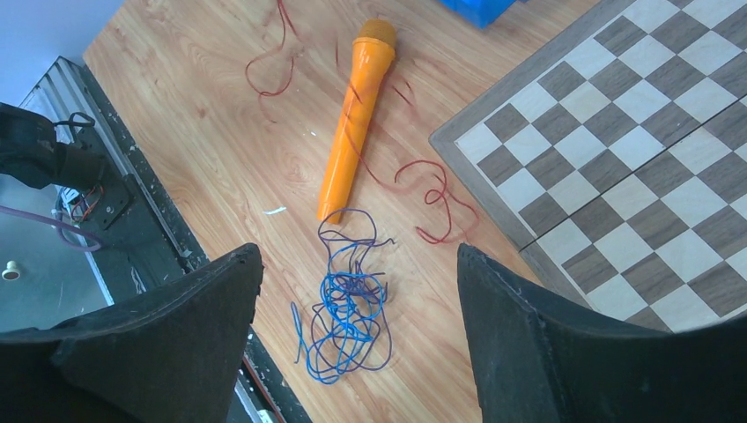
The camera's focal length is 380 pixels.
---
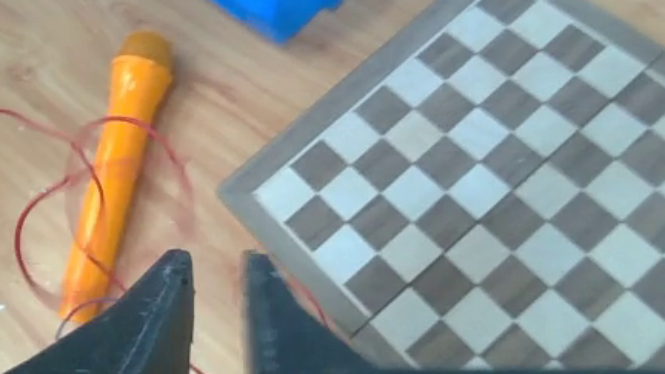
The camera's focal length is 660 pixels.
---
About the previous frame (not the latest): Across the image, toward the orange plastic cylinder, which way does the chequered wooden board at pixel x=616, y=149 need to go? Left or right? left
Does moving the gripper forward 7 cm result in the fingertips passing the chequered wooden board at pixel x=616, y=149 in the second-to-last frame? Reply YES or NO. NO
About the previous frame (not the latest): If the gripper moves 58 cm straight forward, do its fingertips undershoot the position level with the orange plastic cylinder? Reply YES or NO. NO
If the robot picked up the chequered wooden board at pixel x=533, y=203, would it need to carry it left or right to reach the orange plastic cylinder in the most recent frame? left
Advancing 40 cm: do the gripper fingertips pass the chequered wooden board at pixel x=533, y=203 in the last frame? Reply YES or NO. YES
